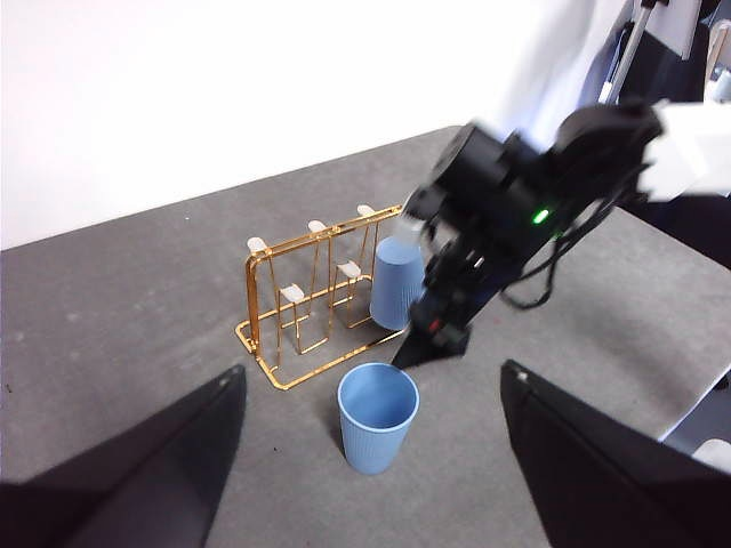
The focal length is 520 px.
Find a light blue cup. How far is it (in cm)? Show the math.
Pixel: (377, 394)
Edges: (378, 363), (378, 473)
Size in pixels = 473 − 363 = 110 px
True size ≈ 12.2 cm
Distance from the camera = focal length × true size / size in pixels = 520 × 12.2 / 110 = 57.7 cm
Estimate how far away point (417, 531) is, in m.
0.535
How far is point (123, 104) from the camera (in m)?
0.772
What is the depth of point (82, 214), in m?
0.833
